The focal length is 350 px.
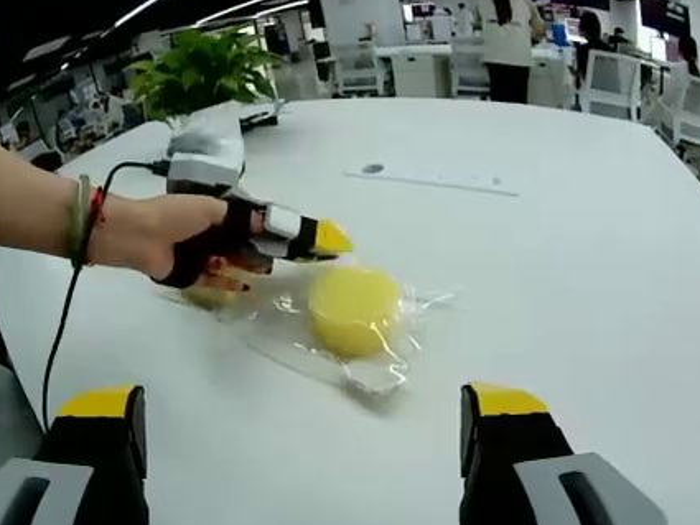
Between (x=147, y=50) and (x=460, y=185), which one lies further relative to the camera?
(x=147, y=50)

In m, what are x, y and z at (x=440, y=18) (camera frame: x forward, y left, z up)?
(4.423, -1.594, 3.801)

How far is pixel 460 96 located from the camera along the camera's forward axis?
2850 millimetres

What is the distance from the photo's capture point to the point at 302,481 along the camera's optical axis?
0.663 feet

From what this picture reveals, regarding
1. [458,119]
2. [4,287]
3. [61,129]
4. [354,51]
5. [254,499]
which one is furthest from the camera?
[61,129]

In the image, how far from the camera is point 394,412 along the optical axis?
0.241 metres

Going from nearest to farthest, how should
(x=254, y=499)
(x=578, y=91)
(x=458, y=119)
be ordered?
(x=254, y=499)
(x=458, y=119)
(x=578, y=91)

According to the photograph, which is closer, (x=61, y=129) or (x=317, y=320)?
(x=317, y=320)

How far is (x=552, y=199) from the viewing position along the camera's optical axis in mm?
445

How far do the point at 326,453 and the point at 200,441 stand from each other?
0.099m

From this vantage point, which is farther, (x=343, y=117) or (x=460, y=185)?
(x=343, y=117)

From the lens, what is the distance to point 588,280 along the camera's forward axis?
0.311 meters

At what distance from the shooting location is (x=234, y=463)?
8.42 inches

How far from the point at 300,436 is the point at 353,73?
3615mm

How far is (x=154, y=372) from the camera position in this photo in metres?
0.284

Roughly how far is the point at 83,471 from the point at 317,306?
0.241m

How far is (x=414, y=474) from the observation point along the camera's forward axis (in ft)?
0.652

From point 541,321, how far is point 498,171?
1.081 feet

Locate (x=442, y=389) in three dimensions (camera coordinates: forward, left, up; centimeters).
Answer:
(25.1, -7.3, -9.8)

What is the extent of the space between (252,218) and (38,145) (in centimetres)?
302.9

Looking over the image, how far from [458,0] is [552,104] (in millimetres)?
4338

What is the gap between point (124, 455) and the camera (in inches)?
2.44

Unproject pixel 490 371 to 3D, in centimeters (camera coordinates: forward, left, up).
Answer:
(25.6, -11.4, -8.8)
